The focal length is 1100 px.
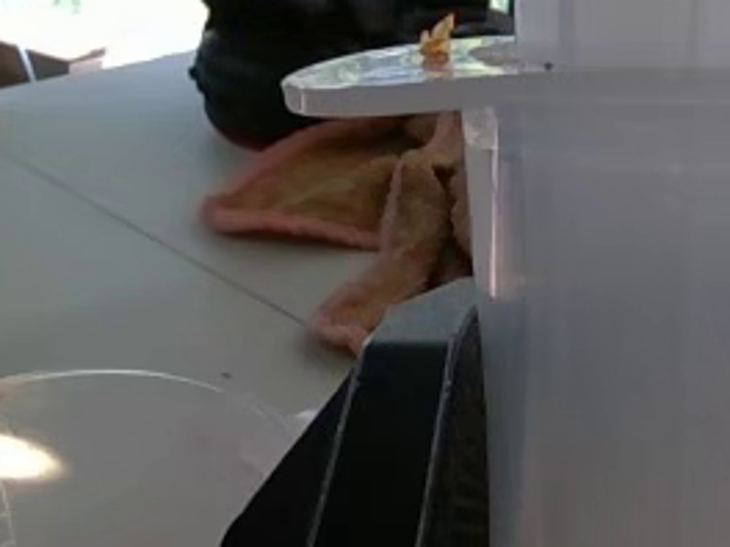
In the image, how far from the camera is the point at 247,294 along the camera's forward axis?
498mm

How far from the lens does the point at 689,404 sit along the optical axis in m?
0.078

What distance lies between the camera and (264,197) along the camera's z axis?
0.572m

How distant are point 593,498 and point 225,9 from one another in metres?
0.585

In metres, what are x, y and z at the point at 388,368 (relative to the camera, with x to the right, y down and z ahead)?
(0.002, 0.007, 0.081)

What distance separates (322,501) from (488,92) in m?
0.030

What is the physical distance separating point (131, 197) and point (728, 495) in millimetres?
540

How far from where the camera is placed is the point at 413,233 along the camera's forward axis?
496 millimetres

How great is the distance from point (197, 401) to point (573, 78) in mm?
183

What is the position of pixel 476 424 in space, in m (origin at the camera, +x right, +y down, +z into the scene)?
(0.009, 0.012, 0.086)

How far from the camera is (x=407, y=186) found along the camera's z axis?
521 millimetres

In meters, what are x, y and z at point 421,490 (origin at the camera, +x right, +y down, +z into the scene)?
(0.004, 0.014, 0.068)

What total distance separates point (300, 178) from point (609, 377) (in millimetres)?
513

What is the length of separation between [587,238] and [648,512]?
0.022 m

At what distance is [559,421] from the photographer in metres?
0.083

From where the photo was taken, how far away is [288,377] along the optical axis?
43.9 centimetres

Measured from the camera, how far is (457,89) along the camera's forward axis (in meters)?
0.077

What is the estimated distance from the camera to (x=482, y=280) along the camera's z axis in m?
0.088
